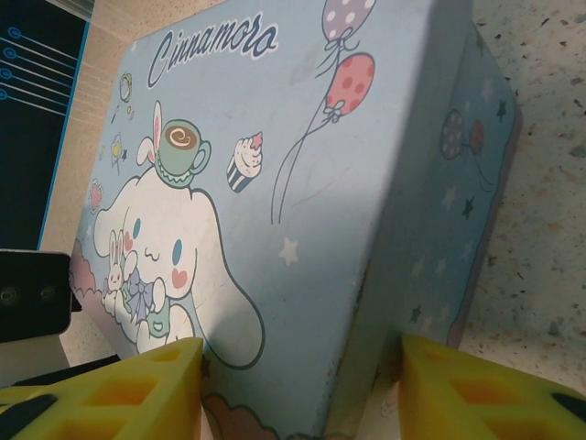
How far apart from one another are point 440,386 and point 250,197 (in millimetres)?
58

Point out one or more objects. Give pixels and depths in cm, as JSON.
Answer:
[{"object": "Cinnamoroll tin", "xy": [276, 183], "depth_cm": 8.3}]

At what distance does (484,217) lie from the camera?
0.110m

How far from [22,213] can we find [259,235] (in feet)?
2.452

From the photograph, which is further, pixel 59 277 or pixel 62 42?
pixel 62 42

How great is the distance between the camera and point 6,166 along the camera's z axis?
2.060 feet

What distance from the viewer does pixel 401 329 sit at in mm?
83

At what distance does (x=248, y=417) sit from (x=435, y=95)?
0.077m

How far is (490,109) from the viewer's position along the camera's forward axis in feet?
0.315

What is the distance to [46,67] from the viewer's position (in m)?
0.655

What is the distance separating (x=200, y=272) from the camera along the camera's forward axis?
0.327 ft

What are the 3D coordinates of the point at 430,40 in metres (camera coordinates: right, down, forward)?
(0.025, -0.034, 0.065)

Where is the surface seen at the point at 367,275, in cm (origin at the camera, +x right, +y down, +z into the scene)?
(1.3, 0.9, 6.5)

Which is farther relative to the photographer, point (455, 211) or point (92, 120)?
point (92, 120)

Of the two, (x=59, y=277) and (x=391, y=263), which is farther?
(x=59, y=277)

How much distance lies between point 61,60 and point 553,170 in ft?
2.689

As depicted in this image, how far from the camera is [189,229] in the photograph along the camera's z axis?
0.108 m

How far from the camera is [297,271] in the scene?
0.074 m
